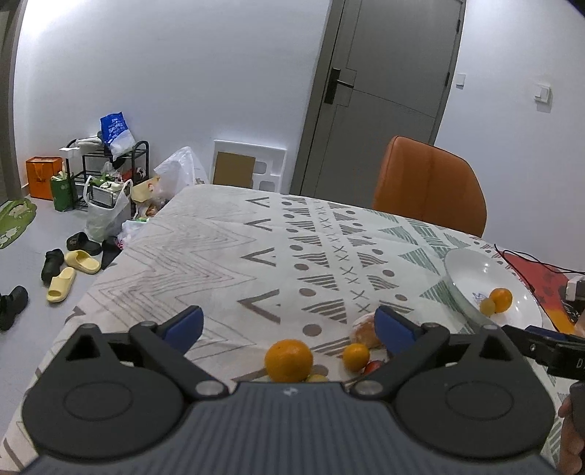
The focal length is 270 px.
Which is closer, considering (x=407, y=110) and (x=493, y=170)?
(x=493, y=170)

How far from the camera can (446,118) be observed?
143.3 centimetres

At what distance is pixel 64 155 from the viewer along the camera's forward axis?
4.245 feet

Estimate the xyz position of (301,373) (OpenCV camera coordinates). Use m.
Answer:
(0.008, 0.098, 0.190)

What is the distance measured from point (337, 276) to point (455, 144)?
1.542 m

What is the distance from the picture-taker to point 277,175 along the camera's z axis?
1.686 metres

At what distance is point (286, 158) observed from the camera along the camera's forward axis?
164.5cm

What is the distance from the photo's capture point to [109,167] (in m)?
1.420

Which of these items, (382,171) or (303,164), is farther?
(303,164)

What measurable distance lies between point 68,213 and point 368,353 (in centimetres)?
211.7

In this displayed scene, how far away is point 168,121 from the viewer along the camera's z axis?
4.870ft

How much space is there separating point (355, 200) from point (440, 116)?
0.858 metres

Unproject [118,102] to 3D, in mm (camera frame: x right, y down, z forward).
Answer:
(-1150, -947, 1369)

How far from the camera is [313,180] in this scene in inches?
67.82

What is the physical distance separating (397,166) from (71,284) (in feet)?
4.952

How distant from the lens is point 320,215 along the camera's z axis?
1.551 ft

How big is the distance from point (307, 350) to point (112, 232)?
159.8cm

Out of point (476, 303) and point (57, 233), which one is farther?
point (57, 233)

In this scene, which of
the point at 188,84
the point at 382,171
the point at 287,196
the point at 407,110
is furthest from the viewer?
the point at 407,110

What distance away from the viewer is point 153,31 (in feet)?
3.749

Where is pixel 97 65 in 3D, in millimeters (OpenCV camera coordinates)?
(-1312, -1215, 1195)

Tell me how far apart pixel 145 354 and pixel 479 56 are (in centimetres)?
188.3

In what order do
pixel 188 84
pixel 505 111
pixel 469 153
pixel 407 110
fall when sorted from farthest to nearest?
pixel 407 110 → pixel 188 84 → pixel 469 153 → pixel 505 111
